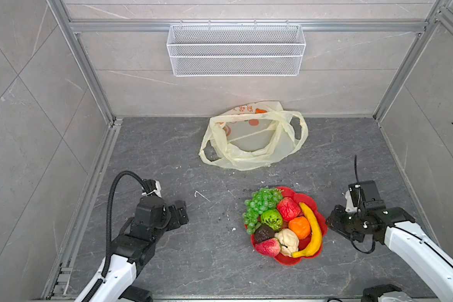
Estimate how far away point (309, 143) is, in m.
1.14
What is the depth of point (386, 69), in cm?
108.6
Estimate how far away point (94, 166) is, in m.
1.13
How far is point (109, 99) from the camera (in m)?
1.20
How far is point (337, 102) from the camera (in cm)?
120.5
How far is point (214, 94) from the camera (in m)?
1.17
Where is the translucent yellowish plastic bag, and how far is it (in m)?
(255, 135), 1.161 m
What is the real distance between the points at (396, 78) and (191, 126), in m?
0.84
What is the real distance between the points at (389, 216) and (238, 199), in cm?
49.3
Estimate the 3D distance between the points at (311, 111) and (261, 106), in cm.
26.1
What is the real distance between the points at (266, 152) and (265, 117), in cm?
14.0
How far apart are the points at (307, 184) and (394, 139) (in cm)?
46.9
